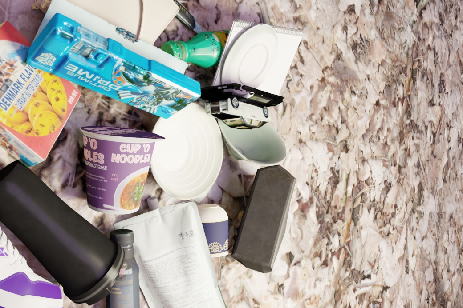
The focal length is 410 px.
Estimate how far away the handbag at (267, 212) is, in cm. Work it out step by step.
Opposite edges: (280, 165), (250, 269)
Real size ~ 22.9 cm
Apparent size = sqrt((280 - 250)**2 + (269 - 165)**2) = 108 px
Depth = focal length * real size / apparent size = 410 * 22.9 / 108 = 86.9 cm
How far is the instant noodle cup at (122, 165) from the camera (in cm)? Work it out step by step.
Opposite edges: (122, 127), (122, 214)
Real size ~ 13.6 cm
Apparent size = 214 - 127 = 87 px
Depth = focal length * real size / apparent size = 410 * 13.6 / 87 = 64.1 cm
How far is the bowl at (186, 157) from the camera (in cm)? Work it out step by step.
Opposite edges: (193, 102), (193, 200)
Real size ~ 18.0 cm
Apparent size = 200 - 102 = 98 px
Depth = focal length * real size / apparent size = 410 * 18.0 / 98 = 75.3 cm
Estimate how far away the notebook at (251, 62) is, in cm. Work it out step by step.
Opposite edges: (210, 87), (302, 32)
Real size ~ 22.5 cm
Apparent size = sqrt((302 - 210)**2 + (87 - 32)**2) = 107 px
Depth = focal length * real size / apparent size = 410 * 22.5 / 107 = 86.2 cm
